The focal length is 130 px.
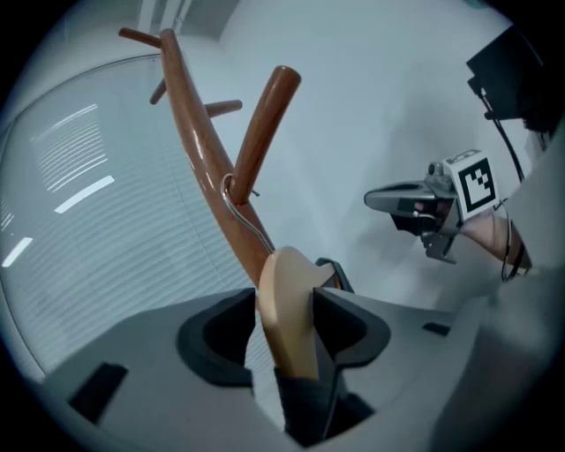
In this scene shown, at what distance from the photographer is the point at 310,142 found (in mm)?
403

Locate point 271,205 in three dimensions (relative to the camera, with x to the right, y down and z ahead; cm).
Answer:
(-4.9, -8.9, 54.3)

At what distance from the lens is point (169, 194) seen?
12.84 inches

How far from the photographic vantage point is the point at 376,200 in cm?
18.4

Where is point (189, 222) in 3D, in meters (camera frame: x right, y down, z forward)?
(-0.293, -0.012, 0.364)

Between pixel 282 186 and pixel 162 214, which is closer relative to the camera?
pixel 162 214

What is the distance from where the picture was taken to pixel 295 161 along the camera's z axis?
1.474 ft

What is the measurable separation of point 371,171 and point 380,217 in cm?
14.0

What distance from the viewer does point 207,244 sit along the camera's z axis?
0.399m

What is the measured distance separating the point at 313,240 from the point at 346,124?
1.351 ft

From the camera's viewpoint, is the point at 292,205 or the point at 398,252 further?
the point at 292,205

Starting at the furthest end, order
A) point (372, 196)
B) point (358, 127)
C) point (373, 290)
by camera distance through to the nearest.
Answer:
point (373, 290)
point (358, 127)
point (372, 196)

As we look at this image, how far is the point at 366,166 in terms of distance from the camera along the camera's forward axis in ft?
1.100

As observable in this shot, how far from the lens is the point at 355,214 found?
1.296ft

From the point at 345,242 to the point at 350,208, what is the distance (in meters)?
0.120

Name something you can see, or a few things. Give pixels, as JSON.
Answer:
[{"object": "upward-slanting peg", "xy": [266, 123]}, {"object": "brown wooden rack", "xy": [196, 141]}]

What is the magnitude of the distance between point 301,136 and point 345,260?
18.65 inches

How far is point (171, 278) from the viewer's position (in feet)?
0.999
